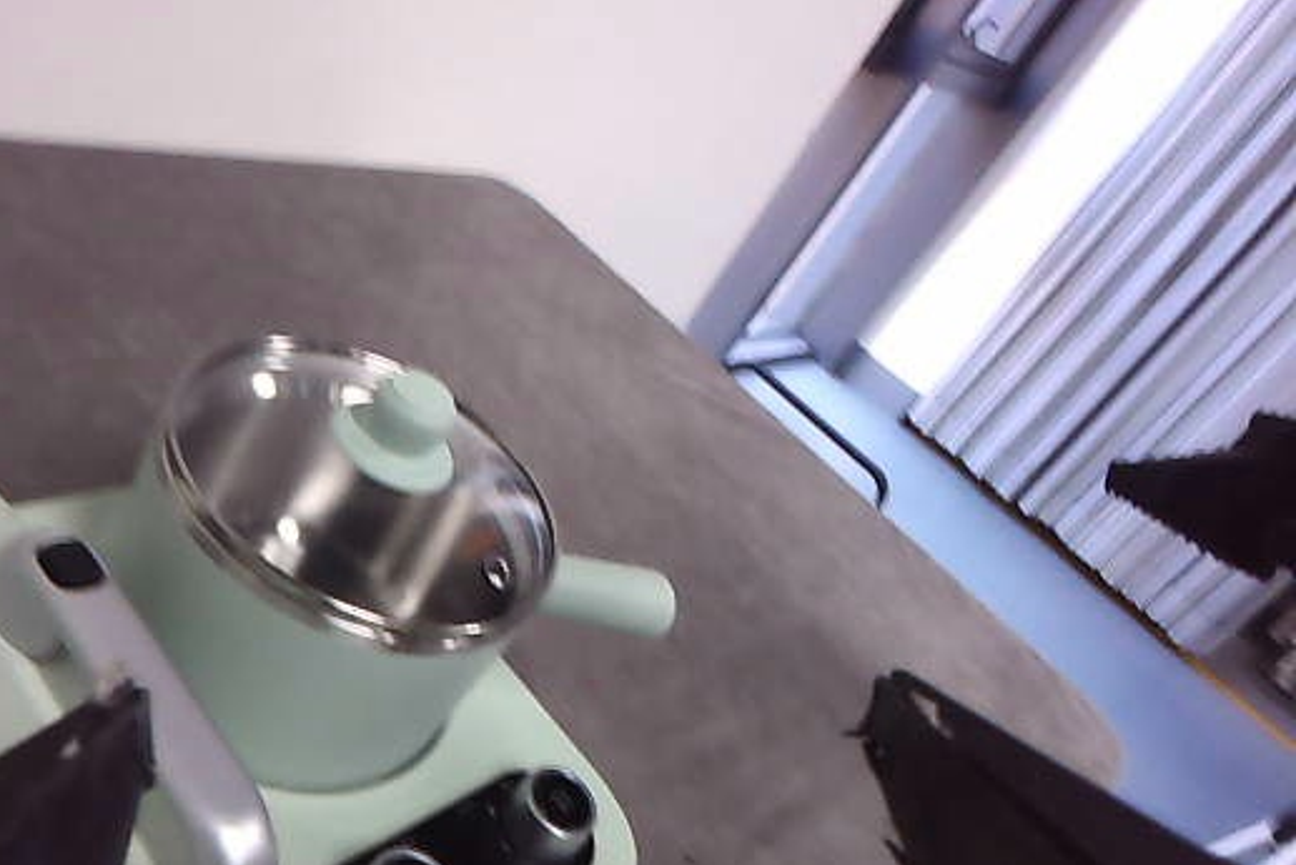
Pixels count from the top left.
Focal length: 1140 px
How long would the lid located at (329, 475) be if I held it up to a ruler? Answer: 6.0 inches
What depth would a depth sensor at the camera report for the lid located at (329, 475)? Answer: 15.6 inches
